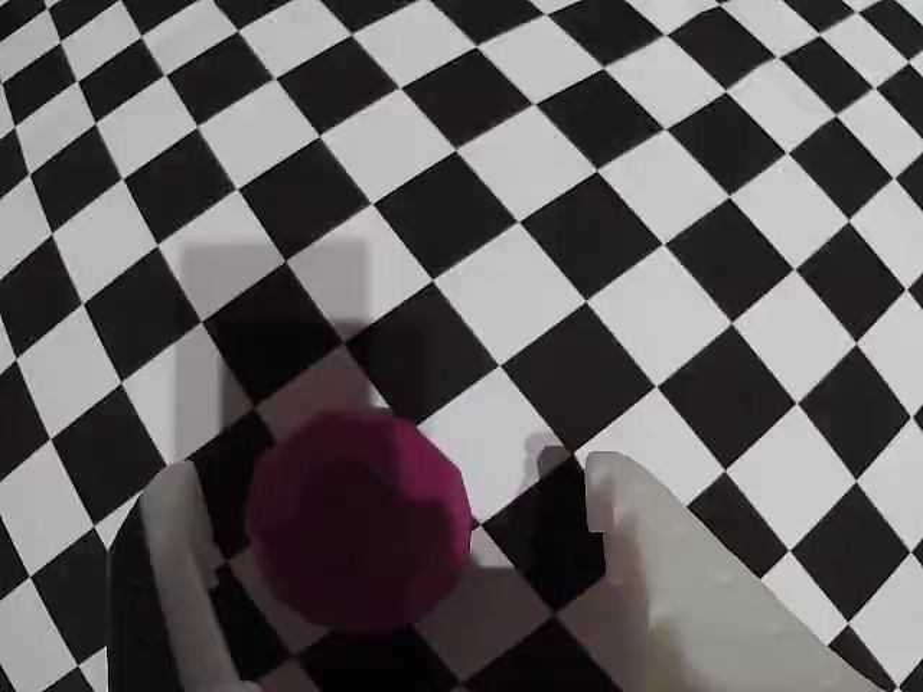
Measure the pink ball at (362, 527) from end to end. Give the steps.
Actual span ≈ 3.2 cm
Opposite edges: (280, 445), (436, 601)
Apparent span = √((436 - 280)² + (601 - 445)²) = 221 px
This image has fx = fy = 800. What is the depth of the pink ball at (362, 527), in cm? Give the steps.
Distance = focal length · actual span / apparent span = 800 · 3.2 / 221 = 11.6 cm
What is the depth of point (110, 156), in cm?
15.1
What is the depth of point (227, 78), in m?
0.159
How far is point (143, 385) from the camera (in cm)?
13.5
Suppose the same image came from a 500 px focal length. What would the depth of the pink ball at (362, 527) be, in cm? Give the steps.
Distance = focal length · actual span / apparent span = 500 · 3.2 / 221 = 7.2 cm
